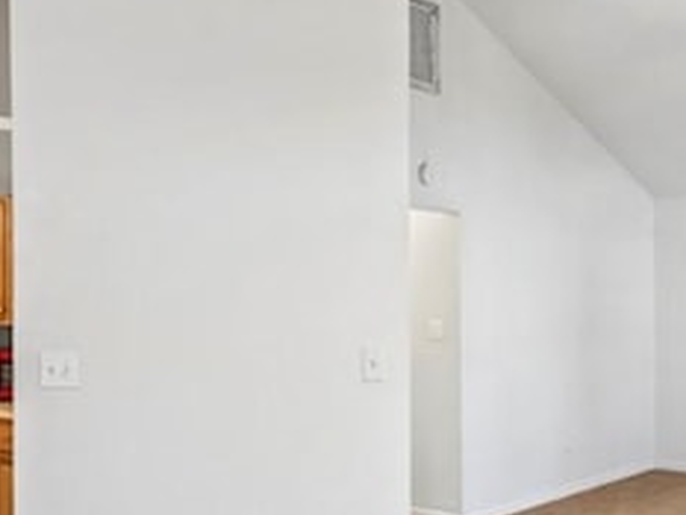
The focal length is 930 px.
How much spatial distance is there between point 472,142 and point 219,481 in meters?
3.80

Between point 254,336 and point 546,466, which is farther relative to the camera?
point 546,466

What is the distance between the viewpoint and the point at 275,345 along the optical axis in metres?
2.90

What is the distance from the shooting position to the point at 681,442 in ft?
27.0

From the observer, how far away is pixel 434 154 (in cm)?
583

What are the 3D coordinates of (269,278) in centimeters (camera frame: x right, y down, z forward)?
(-24, 7, 291)

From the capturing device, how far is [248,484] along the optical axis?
286 centimetres

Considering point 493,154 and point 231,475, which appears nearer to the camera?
point 231,475

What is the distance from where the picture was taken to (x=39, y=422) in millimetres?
2753

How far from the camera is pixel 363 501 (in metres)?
2.92

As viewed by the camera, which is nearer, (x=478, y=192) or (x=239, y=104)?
(x=239, y=104)

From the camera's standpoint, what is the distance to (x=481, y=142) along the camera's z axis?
20.5ft

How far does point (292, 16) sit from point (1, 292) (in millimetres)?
3065

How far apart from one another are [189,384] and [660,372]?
6447 millimetres

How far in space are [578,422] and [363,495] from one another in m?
4.66

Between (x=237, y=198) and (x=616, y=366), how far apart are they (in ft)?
18.5

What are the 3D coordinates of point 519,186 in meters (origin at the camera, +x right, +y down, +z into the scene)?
(1.22, -0.48, 6.62)

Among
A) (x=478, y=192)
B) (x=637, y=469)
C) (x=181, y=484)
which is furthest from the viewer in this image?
(x=637, y=469)

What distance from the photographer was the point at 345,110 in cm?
297

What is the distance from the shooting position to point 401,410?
2966 millimetres

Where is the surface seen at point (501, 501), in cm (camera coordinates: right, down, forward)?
(106, 166, 629)

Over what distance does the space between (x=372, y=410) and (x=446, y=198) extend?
3.15m

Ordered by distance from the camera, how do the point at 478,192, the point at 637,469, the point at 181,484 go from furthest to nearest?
the point at 637,469
the point at 478,192
the point at 181,484
